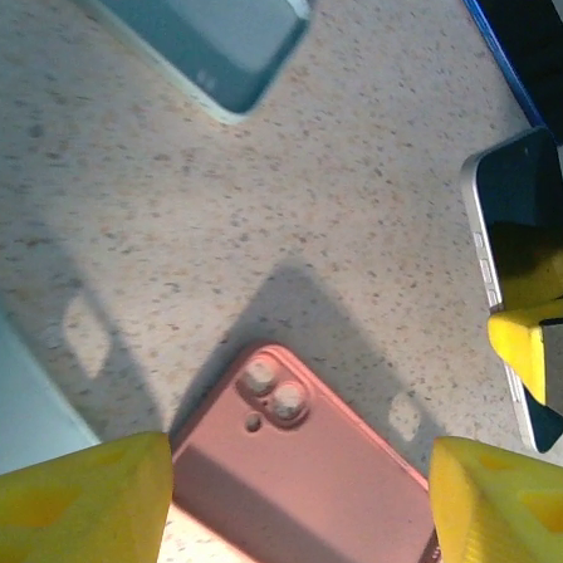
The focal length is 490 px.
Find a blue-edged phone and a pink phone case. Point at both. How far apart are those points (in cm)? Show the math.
Blue-edged phone: at (514, 13), depth: about 30.1 cm
Pink phone case: at (283, 470), depth: about 20.7 cm
Difference in the image plane: about 28.5 cm
Depth difference = 30.1 - 20.7 = 9.4 cm
Straight-line distance = sqrt(difference in the image plane^2 + depth difference^2) = sqrt(28.5^2 + 9.4^2) = 30.0 cm
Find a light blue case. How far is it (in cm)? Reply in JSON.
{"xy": [221, 38], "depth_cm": 20.7}
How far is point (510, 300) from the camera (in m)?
0.211
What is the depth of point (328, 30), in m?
0.237
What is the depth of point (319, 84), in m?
0.232
